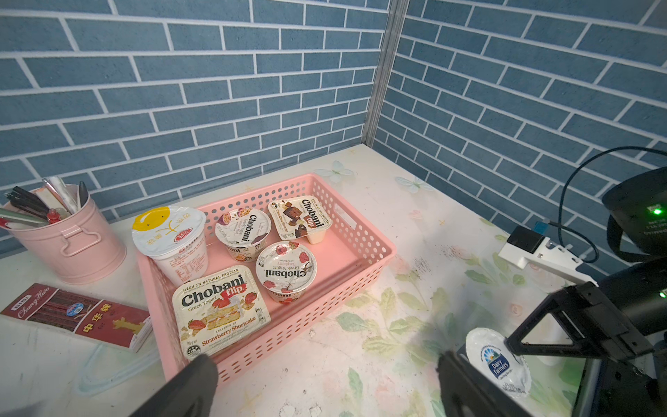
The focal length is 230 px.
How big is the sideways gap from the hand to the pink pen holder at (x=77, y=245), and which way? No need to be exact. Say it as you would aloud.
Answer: Left thirty-five centimetres.
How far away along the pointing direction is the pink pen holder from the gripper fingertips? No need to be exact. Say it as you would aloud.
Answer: Twenty-two centimetres.
